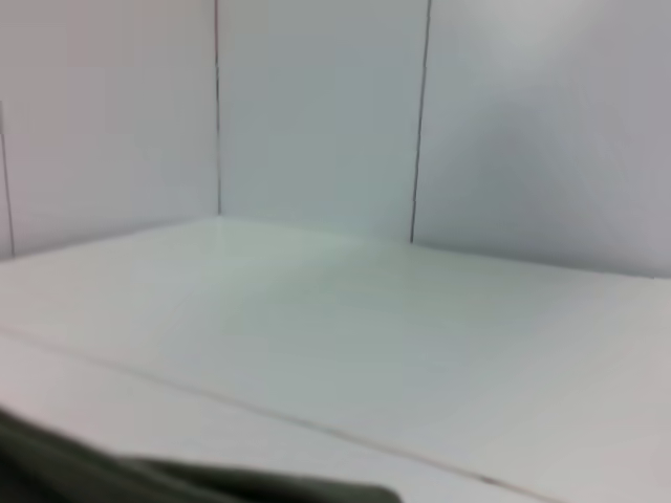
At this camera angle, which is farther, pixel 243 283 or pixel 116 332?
pixel 243 283

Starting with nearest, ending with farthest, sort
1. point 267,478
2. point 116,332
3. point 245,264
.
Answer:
1. point 267,478
2. point 116,332
3. point 245,264

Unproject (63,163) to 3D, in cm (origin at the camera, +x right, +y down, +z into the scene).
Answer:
(-41.2, -13.2, 94.8)

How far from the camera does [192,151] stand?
114.0 cm

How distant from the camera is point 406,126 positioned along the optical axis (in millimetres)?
1005

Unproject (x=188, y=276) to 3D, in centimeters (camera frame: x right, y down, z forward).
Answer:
(-20.2, 3.0, 83.4)

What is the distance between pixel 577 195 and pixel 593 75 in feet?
0.536

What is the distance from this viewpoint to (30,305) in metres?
0.703

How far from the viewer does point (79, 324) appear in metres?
0.651

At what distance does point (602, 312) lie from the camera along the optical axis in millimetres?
732

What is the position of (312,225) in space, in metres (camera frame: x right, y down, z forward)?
(-0.052, -0.049, 1.130)

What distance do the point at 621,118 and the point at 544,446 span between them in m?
0.581

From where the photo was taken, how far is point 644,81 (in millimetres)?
840

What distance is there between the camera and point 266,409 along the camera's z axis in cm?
47.6

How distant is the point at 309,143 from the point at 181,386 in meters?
0.653

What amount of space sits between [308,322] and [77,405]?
254 mm

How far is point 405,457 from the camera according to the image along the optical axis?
0.417m

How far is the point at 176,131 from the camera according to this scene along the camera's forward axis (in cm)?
110.1

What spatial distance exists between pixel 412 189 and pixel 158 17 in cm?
49.0

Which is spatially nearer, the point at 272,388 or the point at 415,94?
the point at 272,388

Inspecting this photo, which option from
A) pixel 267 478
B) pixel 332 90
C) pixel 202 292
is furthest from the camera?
pixel 332 90

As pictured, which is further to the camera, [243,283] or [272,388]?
[243,283]

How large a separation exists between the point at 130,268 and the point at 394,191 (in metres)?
0.430
